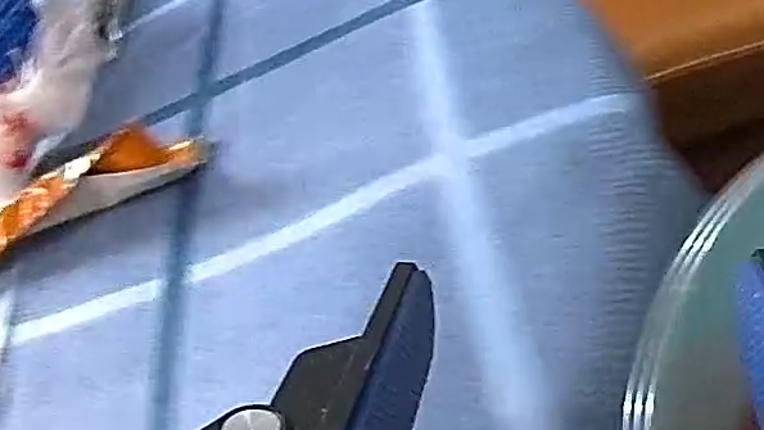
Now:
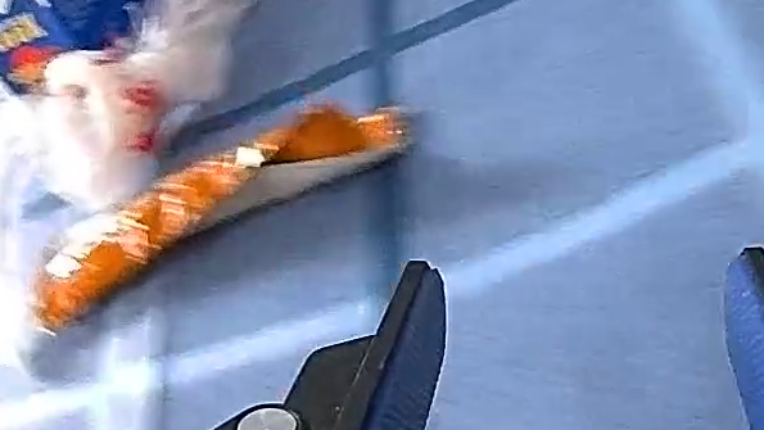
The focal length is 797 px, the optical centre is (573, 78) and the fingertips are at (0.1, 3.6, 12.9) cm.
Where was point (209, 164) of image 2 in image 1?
[54, 174]
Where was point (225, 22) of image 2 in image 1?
[89, 68]
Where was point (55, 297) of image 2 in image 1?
out of view
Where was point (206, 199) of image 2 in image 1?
[49, 201]
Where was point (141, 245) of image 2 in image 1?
[4, 239]
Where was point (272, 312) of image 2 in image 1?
[94, 289]
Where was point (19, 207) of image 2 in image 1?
out of view
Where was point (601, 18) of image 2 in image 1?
[361, 67]
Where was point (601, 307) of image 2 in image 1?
[309, 280]
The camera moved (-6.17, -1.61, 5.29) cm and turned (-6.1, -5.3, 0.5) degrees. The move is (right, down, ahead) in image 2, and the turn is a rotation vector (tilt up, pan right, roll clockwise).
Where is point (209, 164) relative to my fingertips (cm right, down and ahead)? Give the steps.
In image 1: (54, 174)
Lens distortion: too large to triangulate
Estimated depth: about 21.8 cm
Right of the camera: about -10.8 cm
Down from the camera: about 2.6 cm
From the fingertips = (right, down, depth) - fingertips = (-10.8, 2.6, 21.8) - (0.1, 3.6, 12.9) = (-10.9, -1.0, 8.9) cm
Between the fingers? no
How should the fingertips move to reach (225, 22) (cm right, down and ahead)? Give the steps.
In image 1: (89, 68)
Lens distortion: too large to triangulate
Estimated depth: about 28.4 cm
Right of the camera: about -13.3 cm
Down from the camera: about -2.2 cm
From the fingertips = (right, down, depth) - fingertips = (-13.3, -2.2, 28.4) - (0.1, 3.6, 12.9) = (-13.4, -5.8, 15.5) cm
Between the fingers? no
